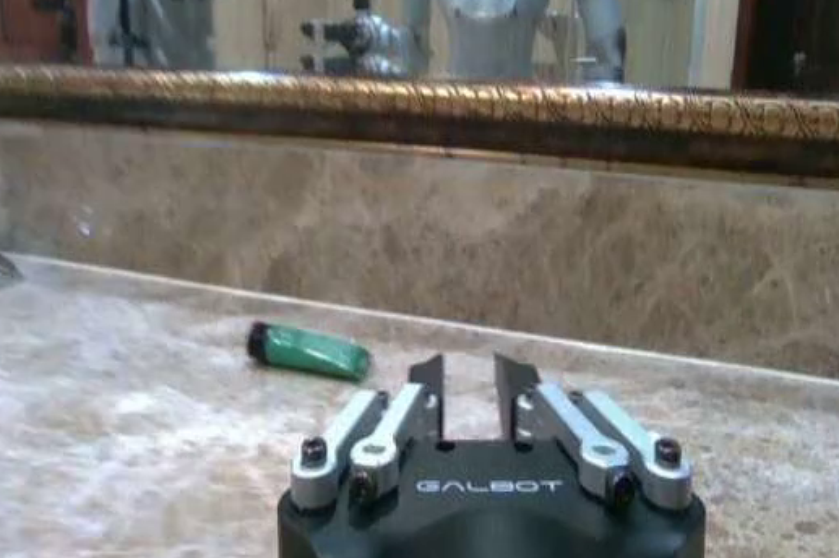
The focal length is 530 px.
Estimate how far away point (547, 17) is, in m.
1.301
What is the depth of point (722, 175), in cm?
44.5
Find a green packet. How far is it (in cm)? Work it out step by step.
Pixel: (307, 352)
Opposite edges: (248, 340), (370, 363)
Apparent span = sqrt((370 - 248)**2 + (363 - 340)**2) = 124 px
Actual span ~ 10.2 cm
Distance from the camera = focal length * actual span / apparent span = 530 * 10.2 / 124 = 43.6 cm
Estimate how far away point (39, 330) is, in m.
0.489
